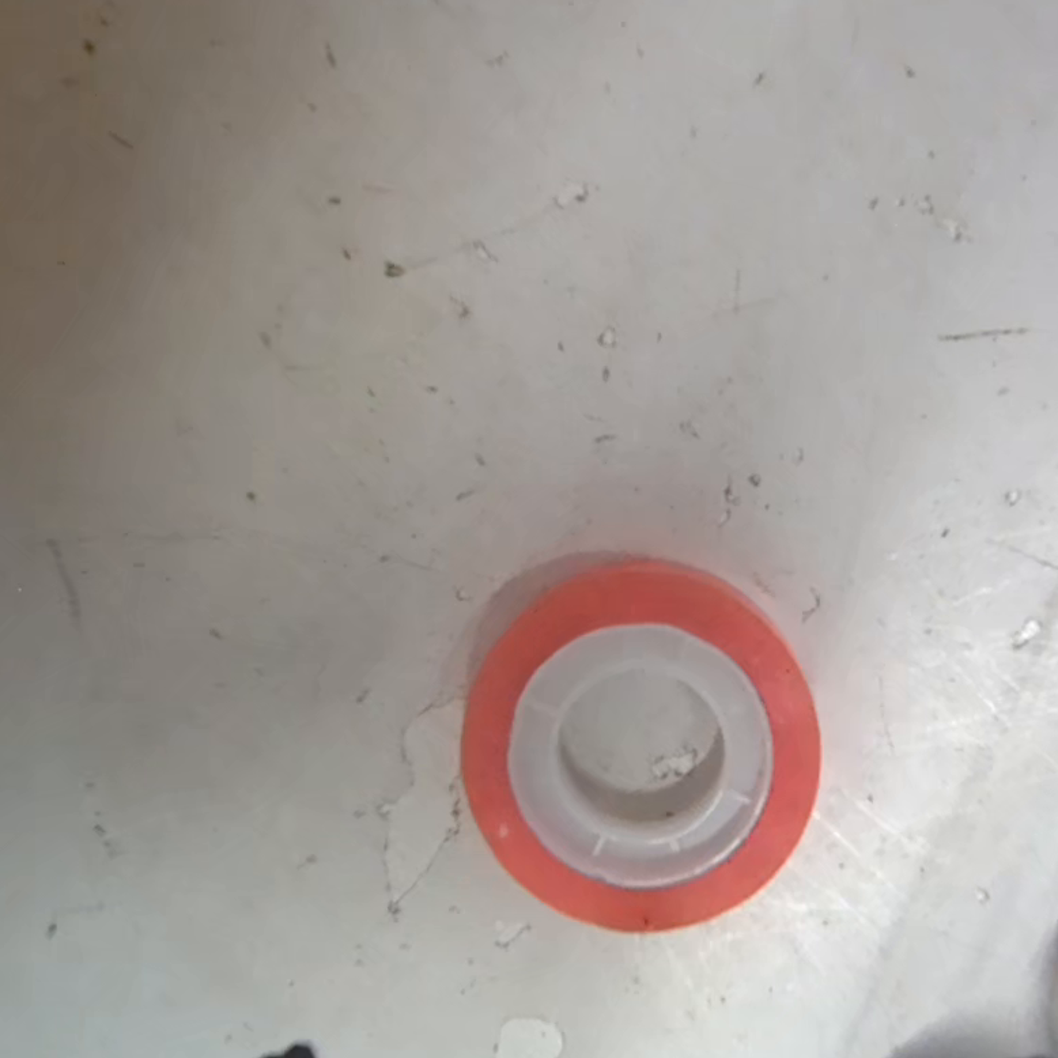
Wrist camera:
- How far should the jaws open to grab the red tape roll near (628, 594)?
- approximately 5.4 cm
